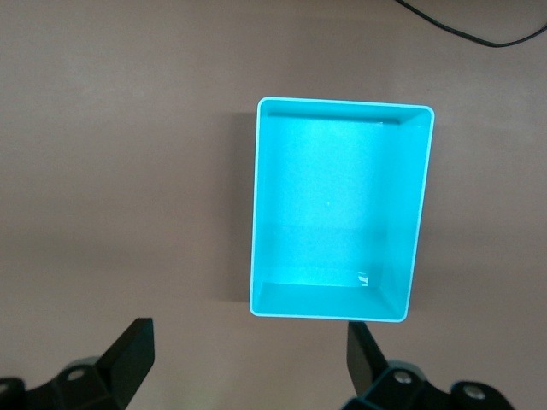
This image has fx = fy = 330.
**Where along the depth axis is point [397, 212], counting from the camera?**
21.4 in.

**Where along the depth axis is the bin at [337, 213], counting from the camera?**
22.8 in.

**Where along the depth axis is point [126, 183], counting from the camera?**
22.4 in.

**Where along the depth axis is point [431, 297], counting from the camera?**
23.8 in.

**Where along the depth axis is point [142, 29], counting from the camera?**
20.7 in.

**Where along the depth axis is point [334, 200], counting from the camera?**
22.6 in.

